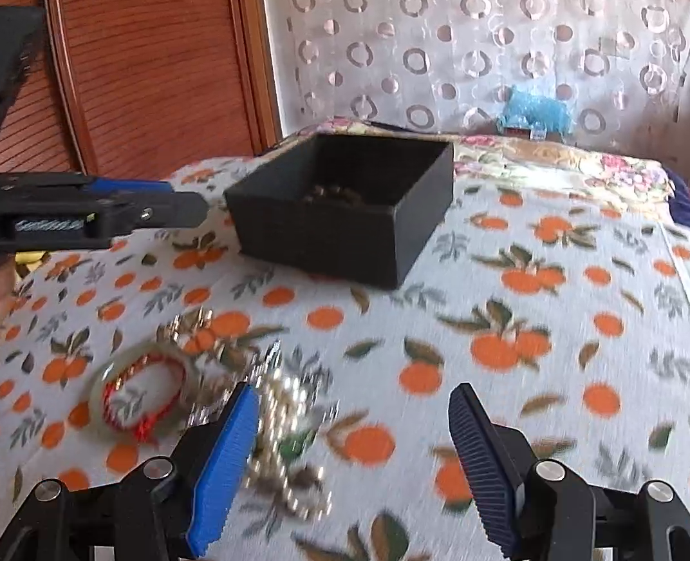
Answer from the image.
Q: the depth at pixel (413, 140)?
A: about 30.5 cm
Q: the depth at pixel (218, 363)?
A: about 21.4 cm
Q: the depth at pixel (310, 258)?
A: about 26.3 cm
